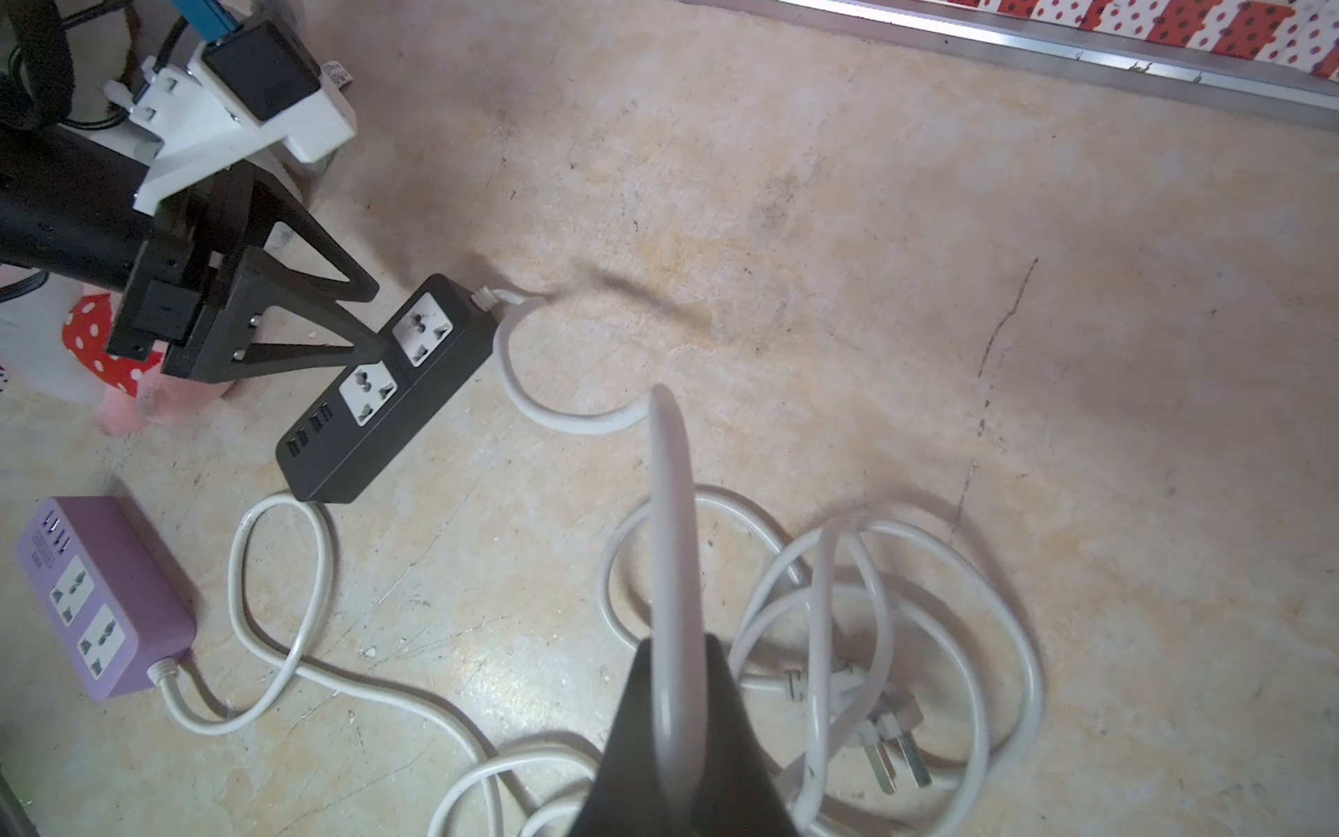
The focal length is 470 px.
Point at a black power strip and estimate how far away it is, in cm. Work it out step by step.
Location: (383, 399)
Opposite edges: (293, 494), (472, 303)
Size in the image = √((472 - 293)² + (494 - 303)²) = 262 px
Actual size ≈ 16.5 cm
Depth = focal length × actual size / size in the image = 470 × 16.5 / 262 = 29.6 cm
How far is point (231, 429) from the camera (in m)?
0.363
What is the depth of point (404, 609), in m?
0.298
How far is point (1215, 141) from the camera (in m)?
0.234
